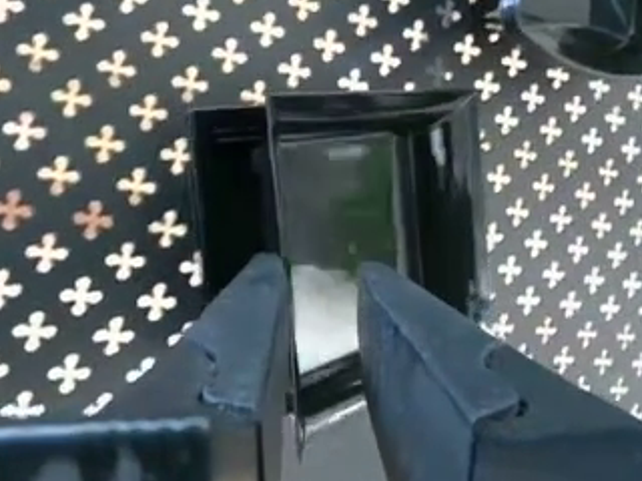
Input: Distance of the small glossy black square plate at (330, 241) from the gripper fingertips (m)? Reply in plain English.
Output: Approximately 0.040 metres.
